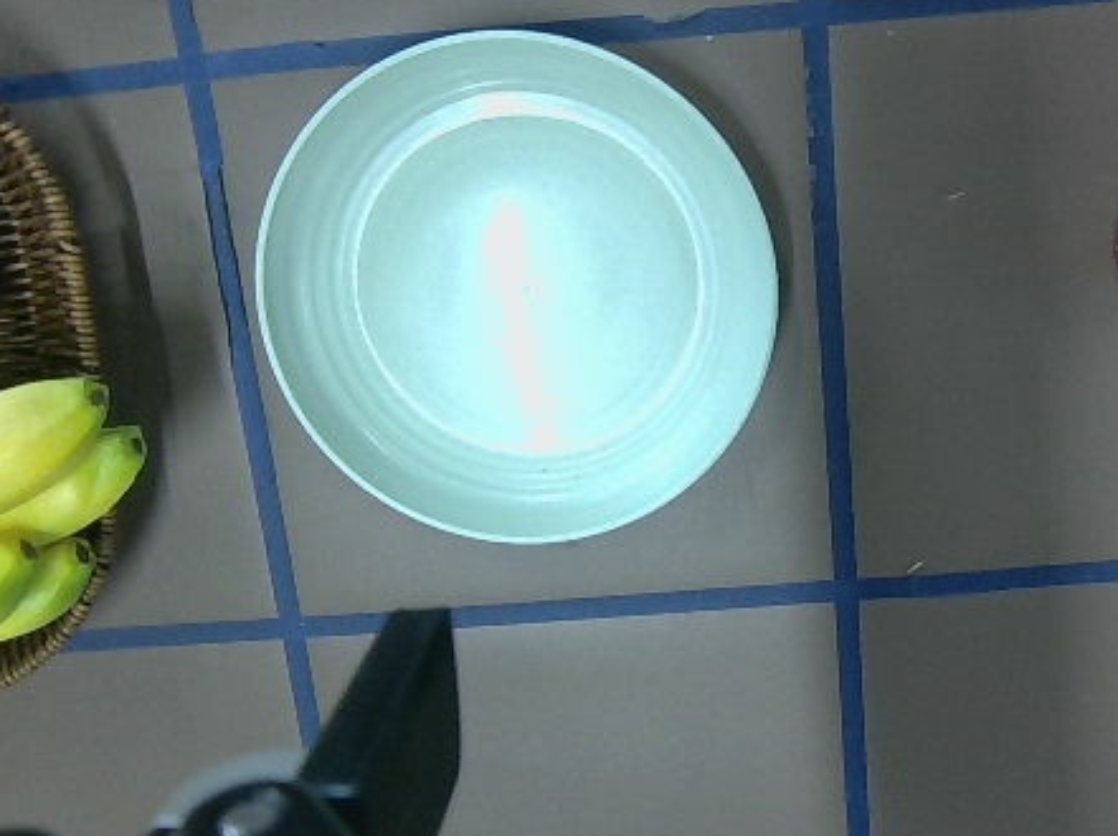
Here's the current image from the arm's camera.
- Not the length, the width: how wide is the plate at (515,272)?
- 197mm or so.
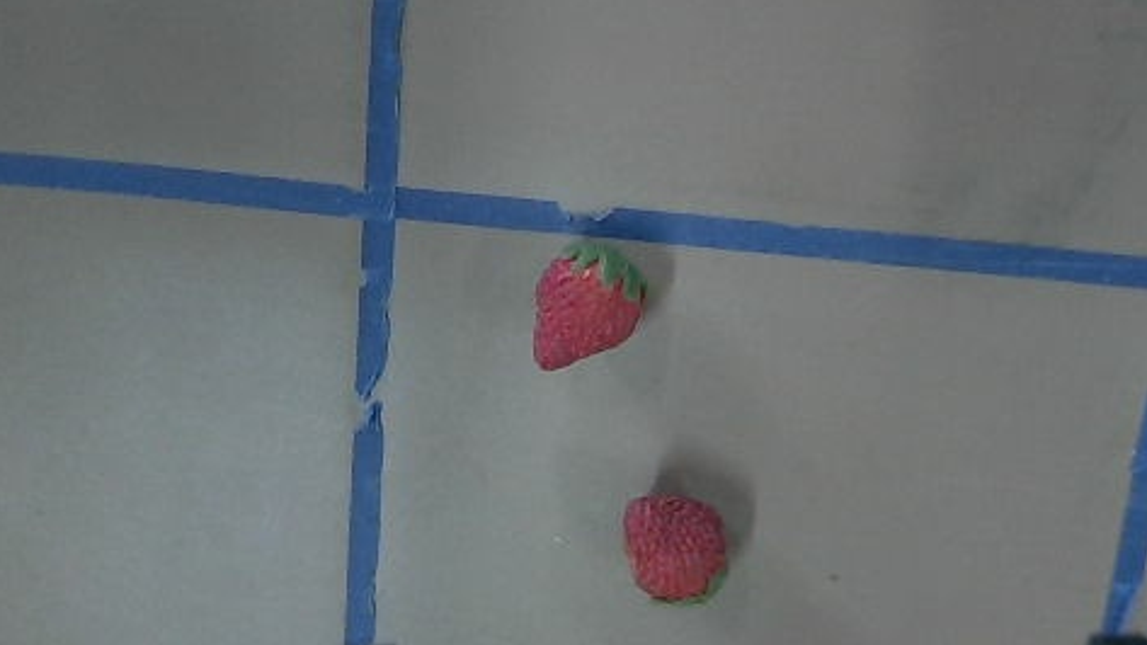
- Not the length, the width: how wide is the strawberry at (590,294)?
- 30mm or so.
